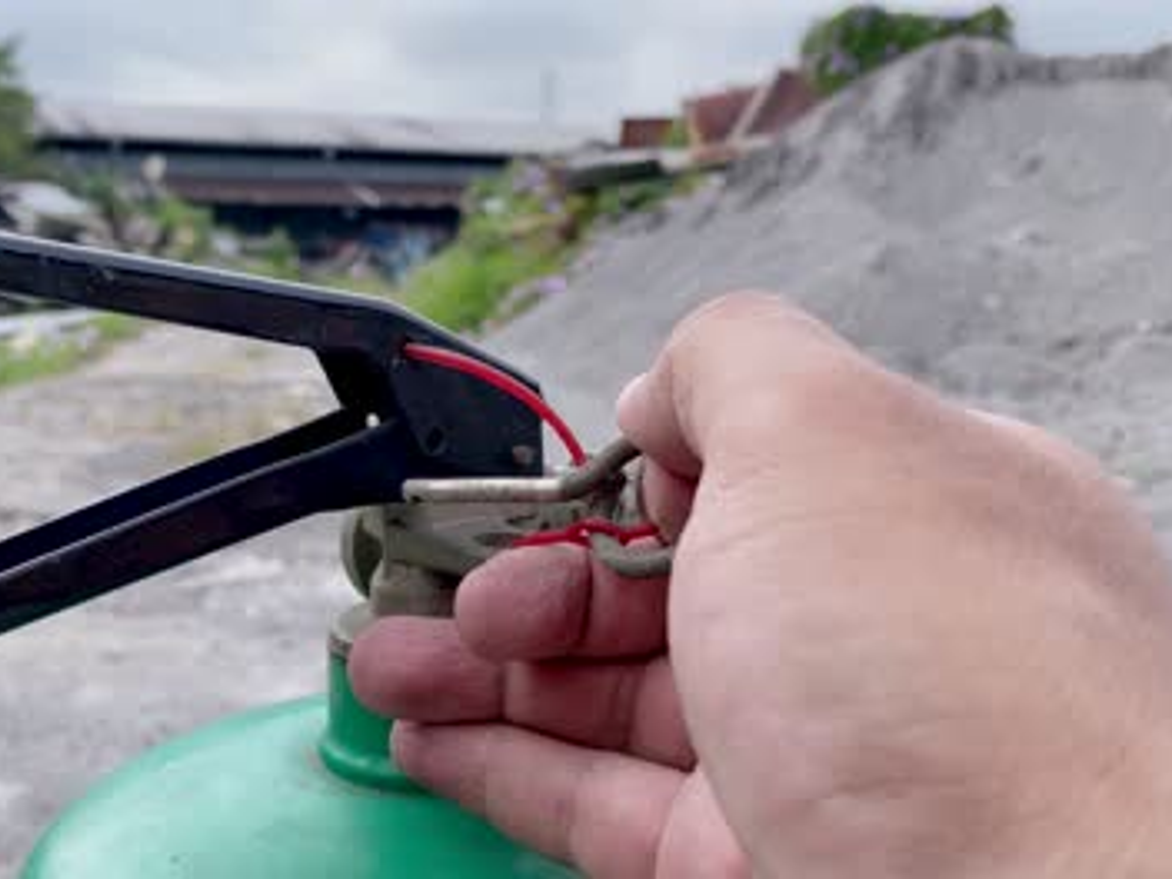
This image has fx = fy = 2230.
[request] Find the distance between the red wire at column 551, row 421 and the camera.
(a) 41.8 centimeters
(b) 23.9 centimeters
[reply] a
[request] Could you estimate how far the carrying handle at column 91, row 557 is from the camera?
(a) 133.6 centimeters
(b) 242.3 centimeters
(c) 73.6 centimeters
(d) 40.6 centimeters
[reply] d
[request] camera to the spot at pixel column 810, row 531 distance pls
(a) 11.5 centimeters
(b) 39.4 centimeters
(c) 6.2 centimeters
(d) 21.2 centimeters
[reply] b
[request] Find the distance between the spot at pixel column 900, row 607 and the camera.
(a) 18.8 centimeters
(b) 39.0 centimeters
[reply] b
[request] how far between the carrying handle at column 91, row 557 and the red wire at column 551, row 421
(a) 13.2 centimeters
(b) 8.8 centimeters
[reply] b
